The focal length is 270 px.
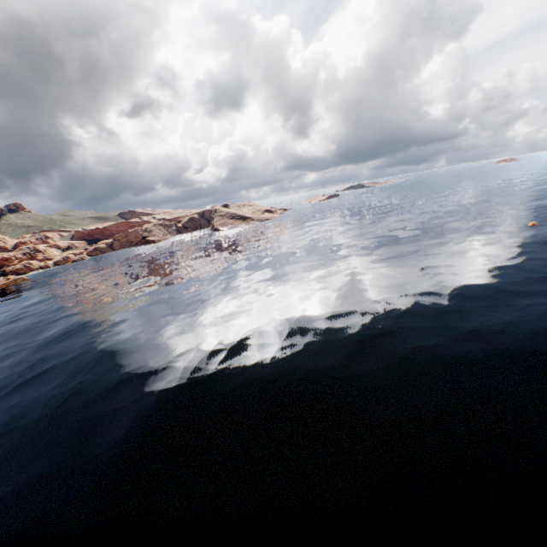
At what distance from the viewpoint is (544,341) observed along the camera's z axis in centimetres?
1816

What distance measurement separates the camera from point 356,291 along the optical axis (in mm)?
31656

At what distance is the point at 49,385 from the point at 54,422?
6584 millimetres

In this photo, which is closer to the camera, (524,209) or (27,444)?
(27,444)

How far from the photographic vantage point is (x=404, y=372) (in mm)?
17859

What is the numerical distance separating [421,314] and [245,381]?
16334mm

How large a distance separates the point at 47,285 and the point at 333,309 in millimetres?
78519

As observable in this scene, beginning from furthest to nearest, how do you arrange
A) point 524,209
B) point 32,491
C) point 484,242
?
point 524,209
point 484,242
point 32,491

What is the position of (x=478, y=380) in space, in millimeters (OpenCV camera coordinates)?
(12022, 6300, 16062)

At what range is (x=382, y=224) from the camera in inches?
2660

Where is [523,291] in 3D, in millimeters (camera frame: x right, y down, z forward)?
(22652, 1665, 24781)

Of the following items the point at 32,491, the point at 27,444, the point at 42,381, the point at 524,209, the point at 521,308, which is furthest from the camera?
the point at 524,209

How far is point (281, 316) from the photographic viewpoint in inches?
1136

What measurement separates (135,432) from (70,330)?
88.0ft

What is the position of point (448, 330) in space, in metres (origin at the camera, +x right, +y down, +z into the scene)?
(13.59, 4.42, 21.27)

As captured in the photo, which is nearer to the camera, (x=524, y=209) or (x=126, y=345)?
(x=126, y=345)

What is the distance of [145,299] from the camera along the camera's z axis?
43531mm

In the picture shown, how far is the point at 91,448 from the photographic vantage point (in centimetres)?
1653

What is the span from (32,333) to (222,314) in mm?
28112

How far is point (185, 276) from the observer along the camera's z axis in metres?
53.2

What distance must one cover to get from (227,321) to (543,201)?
2882 inches

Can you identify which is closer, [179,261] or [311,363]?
[311,363]
